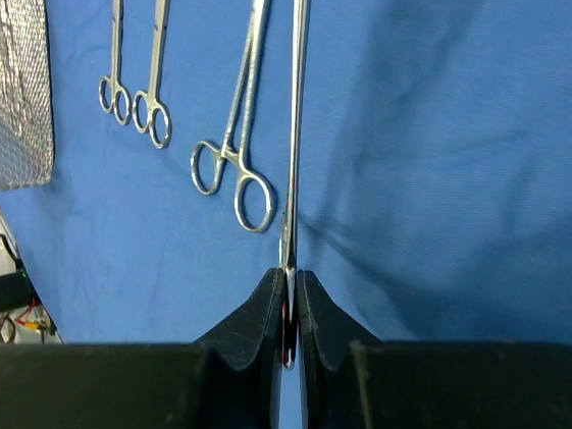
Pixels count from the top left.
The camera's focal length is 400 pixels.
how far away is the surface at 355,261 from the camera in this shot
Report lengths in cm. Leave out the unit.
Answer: 16.0
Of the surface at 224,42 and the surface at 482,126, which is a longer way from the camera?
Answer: surface at 224,42
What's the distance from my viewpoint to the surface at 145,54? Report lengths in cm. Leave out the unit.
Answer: 26.1
